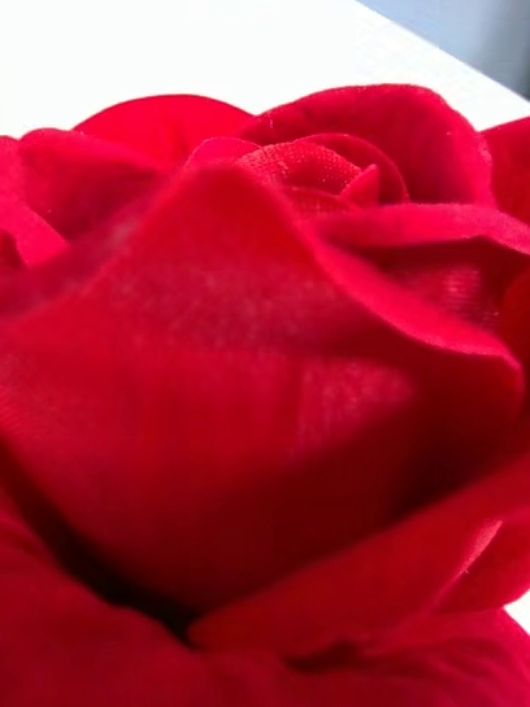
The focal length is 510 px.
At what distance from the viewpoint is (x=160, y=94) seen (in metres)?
0.263

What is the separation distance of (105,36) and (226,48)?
6.5cm

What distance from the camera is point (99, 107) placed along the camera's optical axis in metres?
0.251

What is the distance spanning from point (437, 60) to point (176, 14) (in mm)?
183

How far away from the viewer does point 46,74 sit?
238 millimetres

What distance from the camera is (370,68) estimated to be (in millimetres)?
321

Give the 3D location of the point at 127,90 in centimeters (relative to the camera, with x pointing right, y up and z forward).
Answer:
(-7.0, 13.5, 25.6)

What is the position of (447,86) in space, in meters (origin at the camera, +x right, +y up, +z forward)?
(0.125, 0.183, 0.352)

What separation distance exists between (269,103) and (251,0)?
0.172 ft

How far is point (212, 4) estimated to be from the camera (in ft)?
0.877

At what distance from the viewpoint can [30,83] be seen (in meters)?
0.236

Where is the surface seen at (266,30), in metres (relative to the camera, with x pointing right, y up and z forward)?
(0.001, 0.182, 0.284)

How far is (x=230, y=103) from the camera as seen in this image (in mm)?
283

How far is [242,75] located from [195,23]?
0.115 ft

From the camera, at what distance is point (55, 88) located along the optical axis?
0.241m

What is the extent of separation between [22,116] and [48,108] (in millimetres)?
13

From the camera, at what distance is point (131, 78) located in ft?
0.842

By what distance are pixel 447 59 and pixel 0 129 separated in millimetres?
289
